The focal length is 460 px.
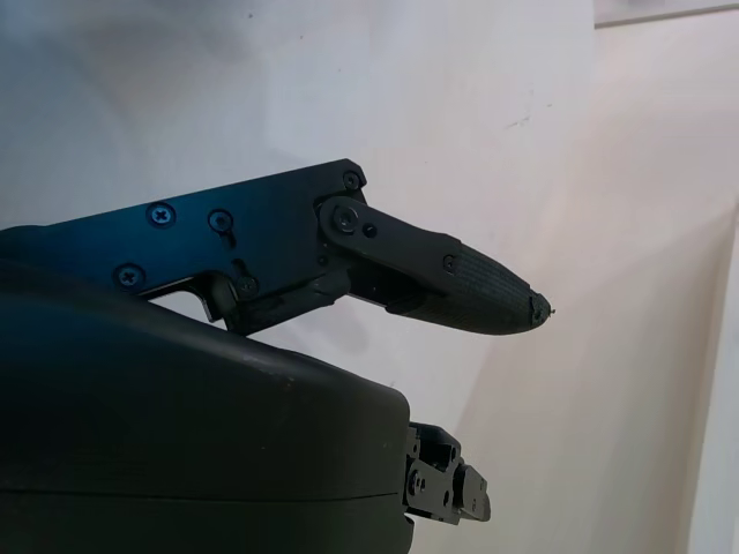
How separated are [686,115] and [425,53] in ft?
3.578

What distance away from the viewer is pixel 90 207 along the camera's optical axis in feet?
0.637

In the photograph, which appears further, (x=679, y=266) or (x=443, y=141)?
(x=679, y=266)

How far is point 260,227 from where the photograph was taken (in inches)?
3.10

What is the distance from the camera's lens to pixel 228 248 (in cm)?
7.5

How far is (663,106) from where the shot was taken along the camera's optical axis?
1.183 meters

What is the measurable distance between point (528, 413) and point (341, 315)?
2.102 feet

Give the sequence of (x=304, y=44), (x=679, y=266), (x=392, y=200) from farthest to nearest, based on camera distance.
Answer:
(x=679, y=266)
(x=392, y=200)
(x=304, y=44)

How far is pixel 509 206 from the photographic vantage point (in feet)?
1.991

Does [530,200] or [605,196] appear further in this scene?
[605,196]

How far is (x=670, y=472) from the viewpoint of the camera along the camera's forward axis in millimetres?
764

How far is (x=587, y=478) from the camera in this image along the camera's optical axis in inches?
31.18

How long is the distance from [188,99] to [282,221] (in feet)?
0.582

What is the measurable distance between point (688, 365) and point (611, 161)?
21.45 inches

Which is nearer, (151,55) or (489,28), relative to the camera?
(151,55)

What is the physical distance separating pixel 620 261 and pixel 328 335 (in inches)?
33.95

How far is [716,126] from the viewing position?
1.114 m

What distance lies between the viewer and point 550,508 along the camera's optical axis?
781mm

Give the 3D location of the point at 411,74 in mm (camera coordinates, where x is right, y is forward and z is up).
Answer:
(27, 376, 170)

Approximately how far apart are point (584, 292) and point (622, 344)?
0.440 ft

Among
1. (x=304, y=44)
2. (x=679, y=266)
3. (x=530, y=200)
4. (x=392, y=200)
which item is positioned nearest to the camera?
(x=304, y=44)

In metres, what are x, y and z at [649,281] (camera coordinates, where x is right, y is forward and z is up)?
(0.572, 0.954, -0.006)

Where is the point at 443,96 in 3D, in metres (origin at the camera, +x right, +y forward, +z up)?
(0.061, 0.425, 0.171)
